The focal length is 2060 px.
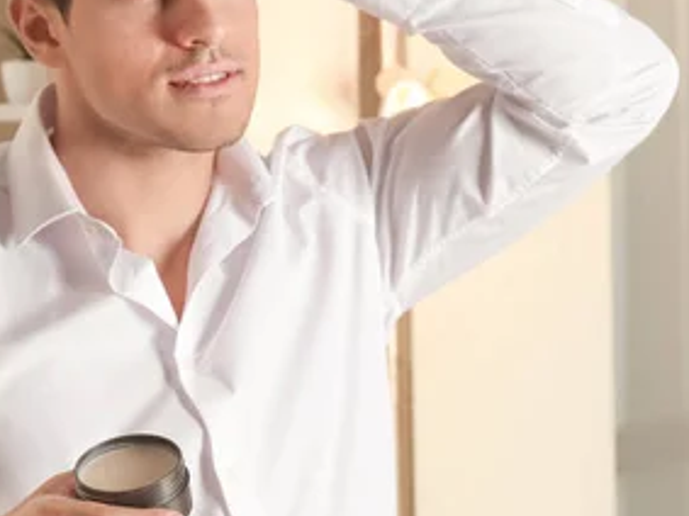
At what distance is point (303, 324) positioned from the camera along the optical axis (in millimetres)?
1723

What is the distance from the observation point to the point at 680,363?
2.39 metres

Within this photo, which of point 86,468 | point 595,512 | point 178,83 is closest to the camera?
point 86,468

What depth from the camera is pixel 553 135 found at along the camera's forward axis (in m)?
1.75

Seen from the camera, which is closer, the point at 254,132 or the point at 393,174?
the point at 393,174

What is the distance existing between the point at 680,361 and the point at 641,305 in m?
0.08

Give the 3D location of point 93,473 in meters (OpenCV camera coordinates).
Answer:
(-0.16, 0.14, 1.35)

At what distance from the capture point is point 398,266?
1814 millimetres

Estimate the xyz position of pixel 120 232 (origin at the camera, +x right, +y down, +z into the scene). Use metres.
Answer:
(-0.18, -0.02, 1.70)

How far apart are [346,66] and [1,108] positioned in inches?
17.3

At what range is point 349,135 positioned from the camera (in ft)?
6.00

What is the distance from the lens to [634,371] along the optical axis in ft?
8.00

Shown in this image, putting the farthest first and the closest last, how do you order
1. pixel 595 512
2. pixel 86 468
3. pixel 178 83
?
pixel 595 512 → pixel 178 83 → pixel 86 468

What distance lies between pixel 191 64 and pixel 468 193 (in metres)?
0.29

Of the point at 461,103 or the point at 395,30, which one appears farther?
the point at 395,30

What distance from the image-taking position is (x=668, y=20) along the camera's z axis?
239 cm

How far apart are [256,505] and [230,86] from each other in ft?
1.09

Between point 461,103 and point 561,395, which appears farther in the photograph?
point 561,395

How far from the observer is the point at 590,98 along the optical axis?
1728 mm

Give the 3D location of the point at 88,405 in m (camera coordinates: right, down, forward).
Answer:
(-0.20, 0.12, 1.64)

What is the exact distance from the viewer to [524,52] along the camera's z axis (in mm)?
1699

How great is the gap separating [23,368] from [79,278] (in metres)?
0.10

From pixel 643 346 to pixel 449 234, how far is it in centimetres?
69
